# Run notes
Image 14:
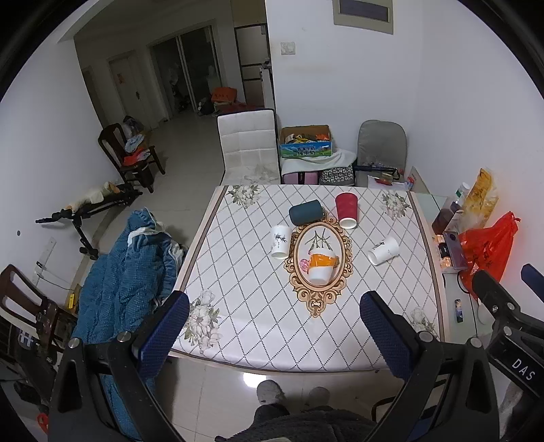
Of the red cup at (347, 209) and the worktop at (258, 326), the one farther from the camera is the red cup.
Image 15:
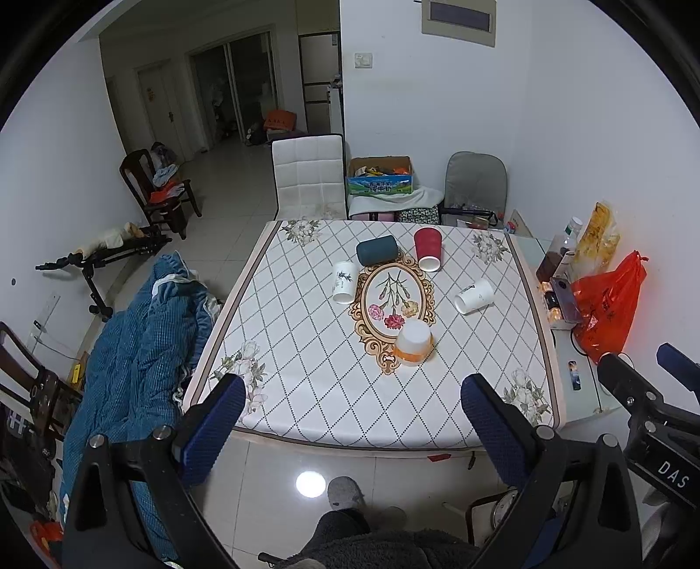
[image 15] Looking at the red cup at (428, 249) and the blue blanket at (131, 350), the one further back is the blue blanket.
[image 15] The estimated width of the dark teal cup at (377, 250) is 2.9 inches.
